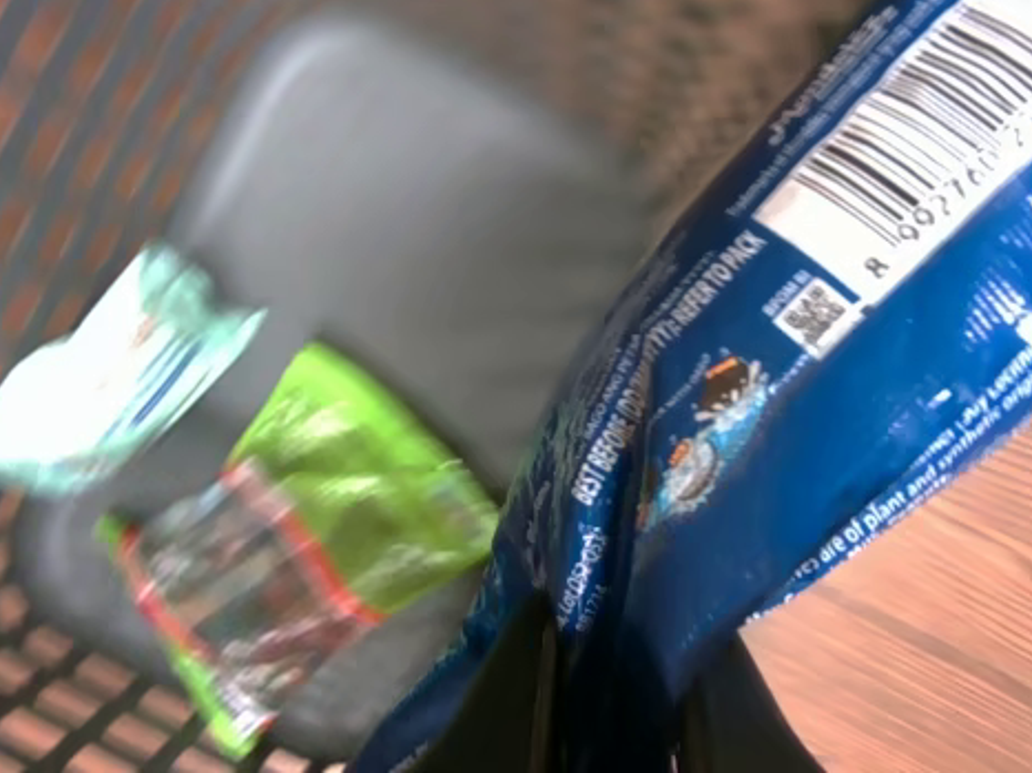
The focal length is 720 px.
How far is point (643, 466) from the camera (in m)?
0.09
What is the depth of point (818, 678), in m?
0.42
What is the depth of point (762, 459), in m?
0.08
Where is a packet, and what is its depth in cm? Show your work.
Location: (105, 386)
Opposite edges: (56, 340), (147, 443)
Span in pixels = sqrt((147 - 56)**2 + (443 - 340)**2) = 137 px
True span ~ 6.4 cm
Distance = focal length * true span / span in pixels = 720 * 6.4 / 137 = 33.6 cm
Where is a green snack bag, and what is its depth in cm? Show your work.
Location: (342, 521)
Opposite edges: (166, 640), (423, 429)
Span in pixels = sqrt((423 - 166)**2 + (640 - 429)**2) = 333 px
True span ~ 16.4 cm
Distance = focal length * true span / span in pixels = 720 * 16.4 / 333 = 35.5 cm
